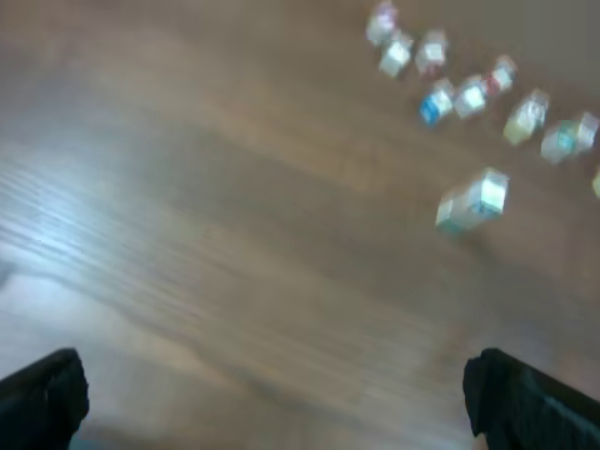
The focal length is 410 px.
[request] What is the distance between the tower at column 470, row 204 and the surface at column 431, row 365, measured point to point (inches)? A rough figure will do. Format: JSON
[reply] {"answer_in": 8}
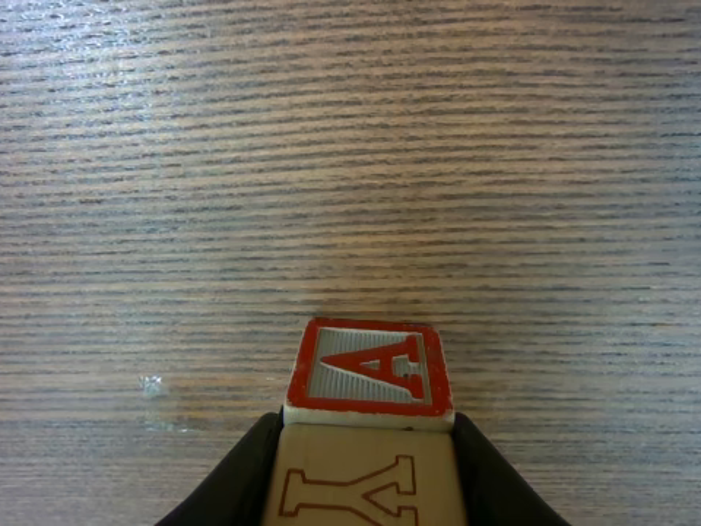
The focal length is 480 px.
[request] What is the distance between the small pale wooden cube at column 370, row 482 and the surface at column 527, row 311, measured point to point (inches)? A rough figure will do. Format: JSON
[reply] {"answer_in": 2}
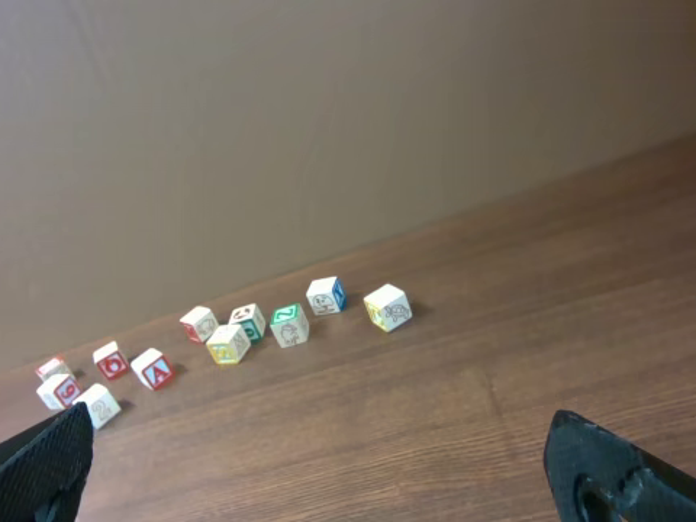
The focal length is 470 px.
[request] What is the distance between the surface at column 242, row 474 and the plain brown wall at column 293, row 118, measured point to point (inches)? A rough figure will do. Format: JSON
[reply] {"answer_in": 16}
